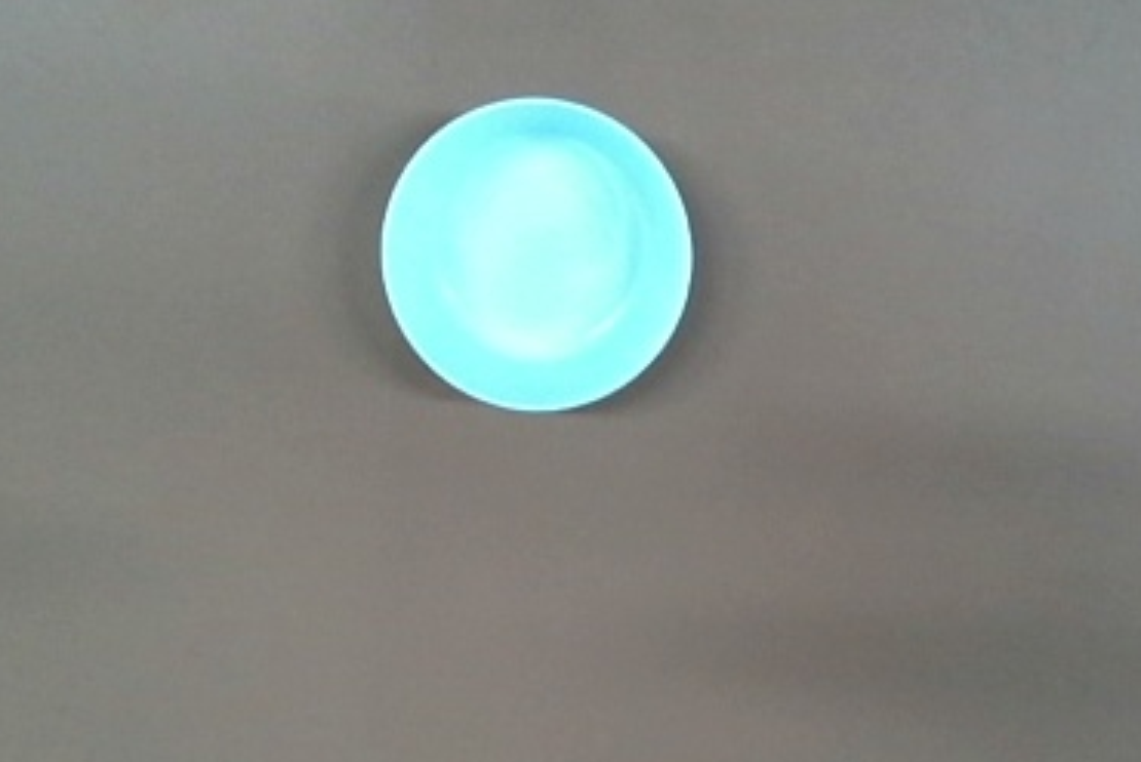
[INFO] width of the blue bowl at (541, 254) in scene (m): 0.12
